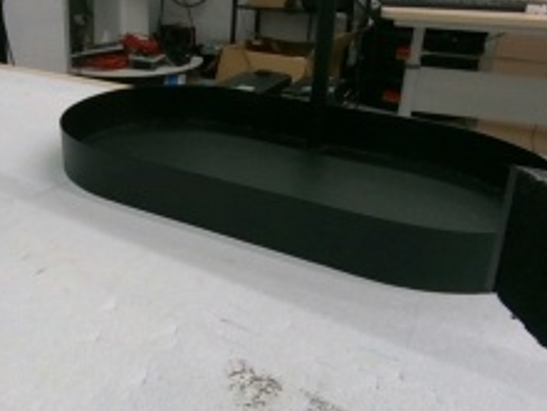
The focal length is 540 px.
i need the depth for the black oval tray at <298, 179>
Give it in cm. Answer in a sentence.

The black oval tray at <298, 179> has a depth from the camera of 34.3 cm.

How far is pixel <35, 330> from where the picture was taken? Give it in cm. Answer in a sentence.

From where the picture was taken, pixel <35, 330> is about 19.3 cm away.

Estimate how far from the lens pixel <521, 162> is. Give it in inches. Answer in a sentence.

In this image, the depth of pixel <521, 162> is roughly 13.3 in.

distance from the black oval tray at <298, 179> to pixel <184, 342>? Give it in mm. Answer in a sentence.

The distance from the black oval tray at <298, 179> to pixel <184, 342> is 166 mm.

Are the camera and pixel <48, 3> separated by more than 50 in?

Yes.

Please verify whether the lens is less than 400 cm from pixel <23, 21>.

Yes.

